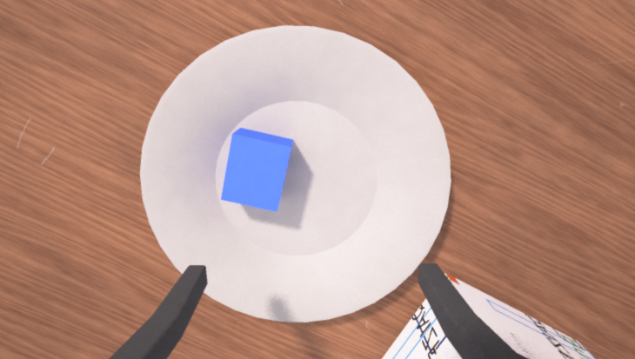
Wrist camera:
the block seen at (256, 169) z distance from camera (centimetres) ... 17
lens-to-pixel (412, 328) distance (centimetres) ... 21
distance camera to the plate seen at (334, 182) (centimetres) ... 19
